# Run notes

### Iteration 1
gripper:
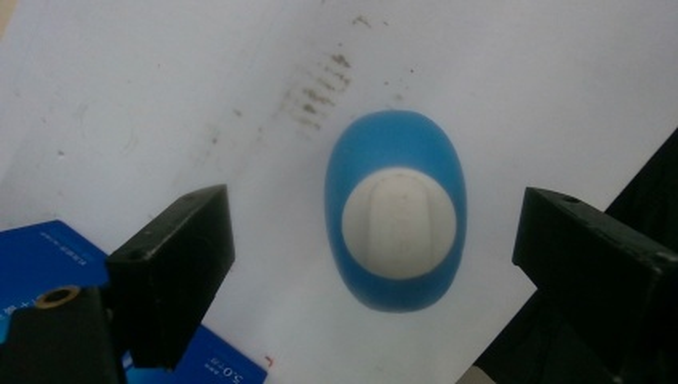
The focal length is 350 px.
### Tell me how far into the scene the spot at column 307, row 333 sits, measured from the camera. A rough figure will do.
0.31 m

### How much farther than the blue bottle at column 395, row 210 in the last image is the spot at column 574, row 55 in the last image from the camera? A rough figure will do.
0.16 m


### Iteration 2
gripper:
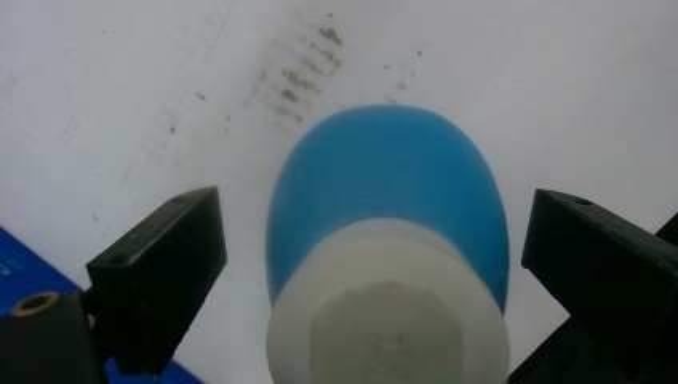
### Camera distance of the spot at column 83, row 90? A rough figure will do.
0.24 m

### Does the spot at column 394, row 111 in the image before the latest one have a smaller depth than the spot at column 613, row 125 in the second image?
No


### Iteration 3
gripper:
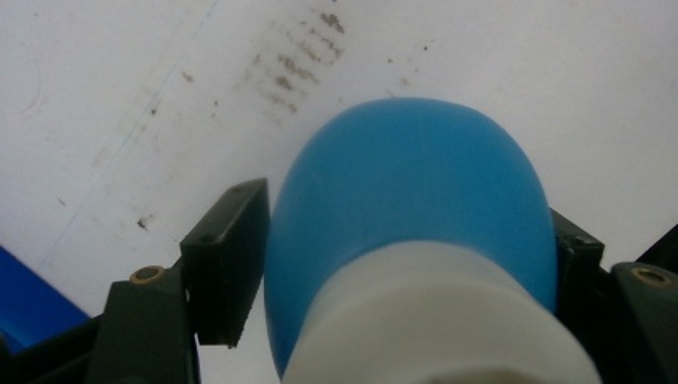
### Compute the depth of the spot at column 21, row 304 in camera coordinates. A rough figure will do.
0.22 m

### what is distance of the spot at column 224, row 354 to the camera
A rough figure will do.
0.25 m

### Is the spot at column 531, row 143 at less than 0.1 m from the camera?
No

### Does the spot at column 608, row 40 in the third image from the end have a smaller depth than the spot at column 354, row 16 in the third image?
No

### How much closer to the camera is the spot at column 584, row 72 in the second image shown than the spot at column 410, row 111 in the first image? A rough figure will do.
0.07 m


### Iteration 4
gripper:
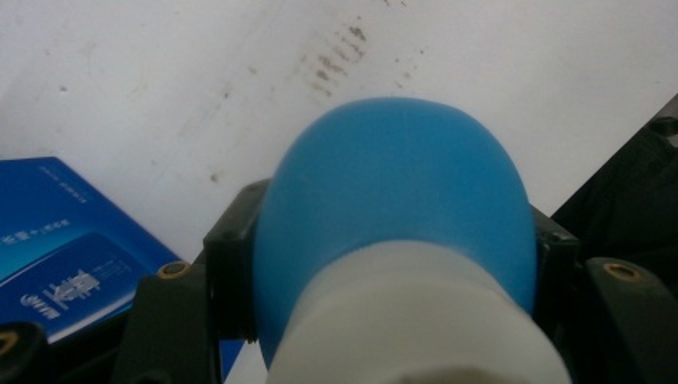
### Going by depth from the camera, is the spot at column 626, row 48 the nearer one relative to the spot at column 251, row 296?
No

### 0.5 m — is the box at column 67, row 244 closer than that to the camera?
Yes

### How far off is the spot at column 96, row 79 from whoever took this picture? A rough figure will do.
0.31 m

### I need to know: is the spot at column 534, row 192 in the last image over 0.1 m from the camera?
Yes


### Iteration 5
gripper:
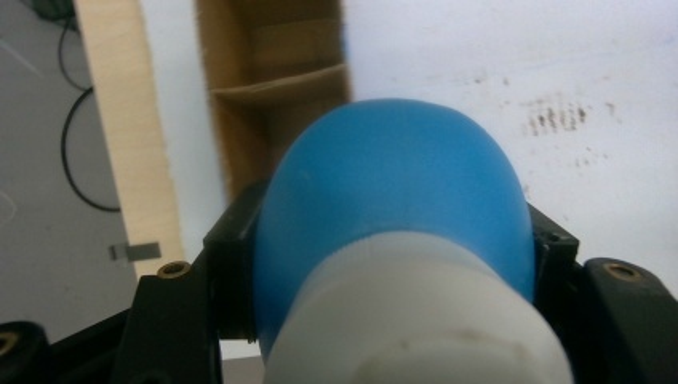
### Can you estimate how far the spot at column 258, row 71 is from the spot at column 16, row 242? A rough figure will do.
1.25 m

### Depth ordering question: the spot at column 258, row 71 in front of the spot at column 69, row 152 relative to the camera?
Yes

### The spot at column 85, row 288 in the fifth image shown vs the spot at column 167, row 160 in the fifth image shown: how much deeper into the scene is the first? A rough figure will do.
0.72 m

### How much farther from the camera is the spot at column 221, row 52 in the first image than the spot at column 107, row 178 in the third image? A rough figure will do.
0.05 m

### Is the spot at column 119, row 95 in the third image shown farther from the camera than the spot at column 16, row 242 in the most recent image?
No

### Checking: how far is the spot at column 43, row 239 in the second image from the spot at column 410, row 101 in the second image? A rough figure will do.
0.29 m

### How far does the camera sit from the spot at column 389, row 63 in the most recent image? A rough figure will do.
0.39 m

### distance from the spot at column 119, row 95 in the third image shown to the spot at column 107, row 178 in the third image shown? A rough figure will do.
0.06 m

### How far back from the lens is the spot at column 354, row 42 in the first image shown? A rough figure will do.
0.27 m

